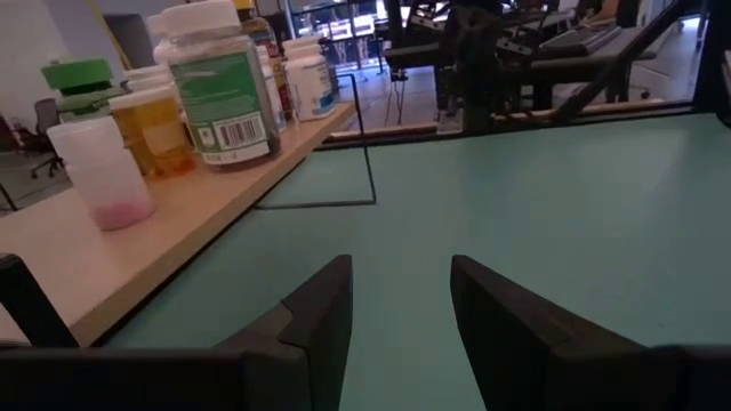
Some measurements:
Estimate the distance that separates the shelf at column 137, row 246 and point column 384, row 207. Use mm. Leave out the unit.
338

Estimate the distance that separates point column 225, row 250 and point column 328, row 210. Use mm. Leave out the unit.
145

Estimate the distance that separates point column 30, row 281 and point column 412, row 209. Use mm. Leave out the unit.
393

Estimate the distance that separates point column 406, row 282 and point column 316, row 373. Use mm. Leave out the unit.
285

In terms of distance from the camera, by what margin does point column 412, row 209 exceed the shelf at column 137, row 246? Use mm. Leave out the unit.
283

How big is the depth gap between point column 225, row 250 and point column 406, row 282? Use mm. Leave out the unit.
126

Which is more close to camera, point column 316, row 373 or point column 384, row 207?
point column 316, row 373

